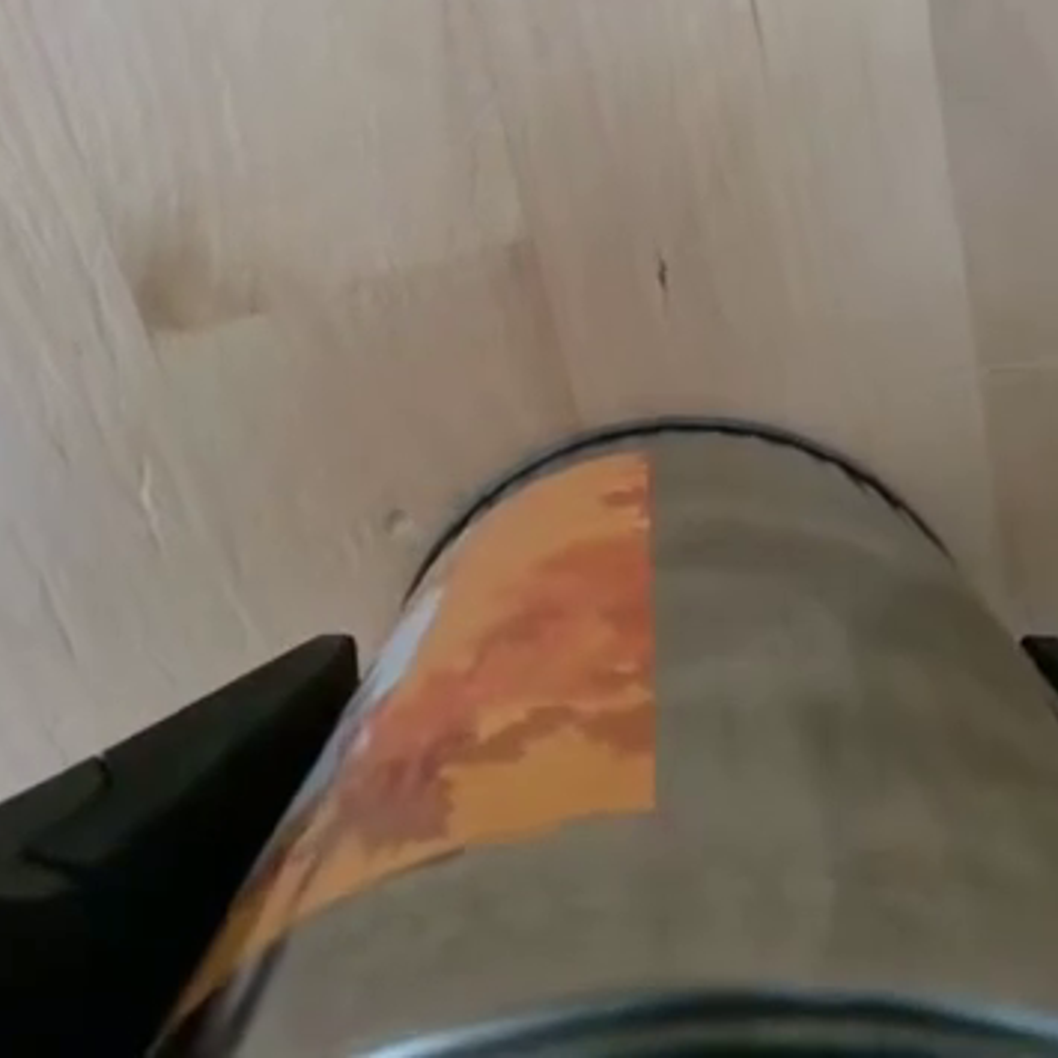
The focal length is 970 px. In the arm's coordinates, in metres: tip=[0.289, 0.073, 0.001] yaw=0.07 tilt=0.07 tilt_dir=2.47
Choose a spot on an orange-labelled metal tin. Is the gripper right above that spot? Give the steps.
Orange-labelled metal tin: pixel (669, 764)
Spot straight below the gripper: (692, 618)
Error right in the picture ≈ -0.004 m
Error up in the picture ≈ 0.018 m (as if seen from straight overhead; perspective puts the point's pixel below the landing spot)
Picture right, in the arm's axes = (cos(yaw), sin(yaw)) = (cos(0.07), sin(0.07)) = (0.998, 0.070)
Picture up, in the arm's axes = (-sin(yaw), cos(yaw)) = (-0.070, 0.998)
Move = error right · picture right + error up · picture up = -0.004 · (0.998, 0.070) + 0.018 · (-0.070, 0.998) = (-0.005, 0.018) m
Target = tip + move = (0.289, 0.073) + (-0.005, 0.018) = (0.284, 0.091) m
Length of the move = √((-0.005)² + 0.018²) = 0.019 m
Lined up (within 0.02 m)? 0.019 < 0.02, so yes
